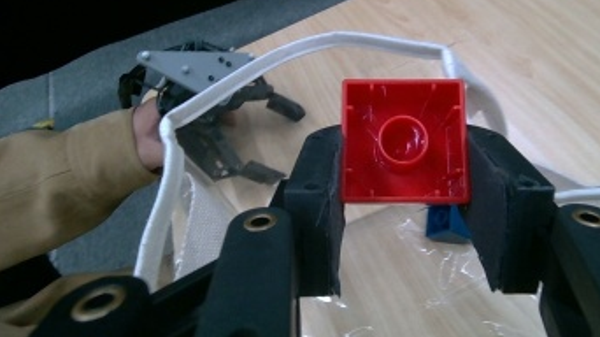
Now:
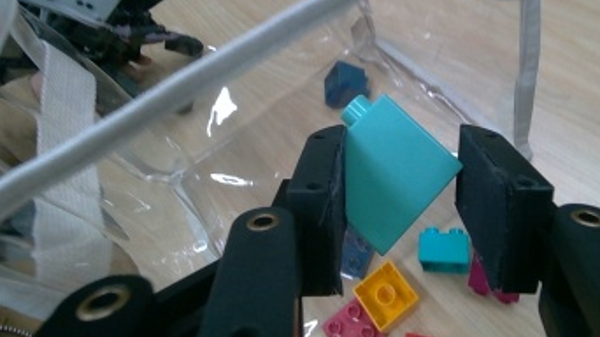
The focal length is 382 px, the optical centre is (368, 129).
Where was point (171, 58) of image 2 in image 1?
[268, 117]
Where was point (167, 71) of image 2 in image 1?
[260, 127]
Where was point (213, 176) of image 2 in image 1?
hidden
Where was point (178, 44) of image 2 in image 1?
[276, 104]
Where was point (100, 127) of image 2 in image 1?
moved
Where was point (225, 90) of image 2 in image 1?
hidden
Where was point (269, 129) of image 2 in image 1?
[359, 240]
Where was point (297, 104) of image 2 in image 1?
[392, 220]
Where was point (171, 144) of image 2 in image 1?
hidden
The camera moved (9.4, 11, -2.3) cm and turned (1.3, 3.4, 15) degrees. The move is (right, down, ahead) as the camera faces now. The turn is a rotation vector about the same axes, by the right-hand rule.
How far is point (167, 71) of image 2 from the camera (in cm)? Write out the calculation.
Same point in image 1: (260, 127)
Lens distortion: small
Without the rotation = (260, 127) rotated by (-1.3, -3.4, -15) degrees = (240, 167)
Disparity in y = 167 - 71 = 96 px
Pixels from centre = 167 - 129 = 38 px
Depth = (focal length * move down - pixels from centre * move ahead) / disparity = (382 * 11 - 38 * (-2.3)) / 96 = (4202 - (-87.4)) / 96 = 4289.4 / 96 = 44.7 cm
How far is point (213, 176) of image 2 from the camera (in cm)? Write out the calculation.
Same point in image 1: hidden, so can't triangulate
Depth by eye ~ 35.0 cm
